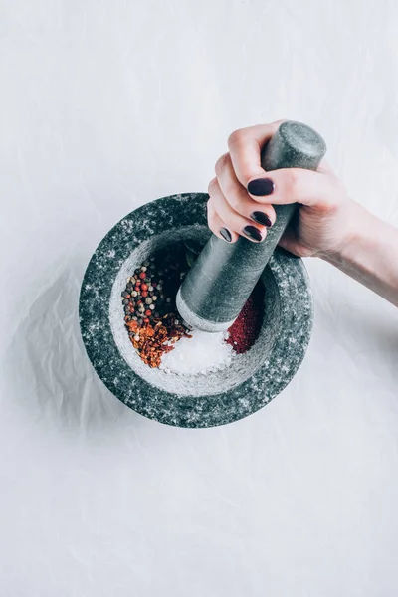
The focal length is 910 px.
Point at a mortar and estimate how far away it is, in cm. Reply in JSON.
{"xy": [175, 388], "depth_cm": 60.5}
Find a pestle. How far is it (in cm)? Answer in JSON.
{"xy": [245, 256], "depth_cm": 56.2}
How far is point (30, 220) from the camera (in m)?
0.692
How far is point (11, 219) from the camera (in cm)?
69.2
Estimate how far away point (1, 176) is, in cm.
69.3
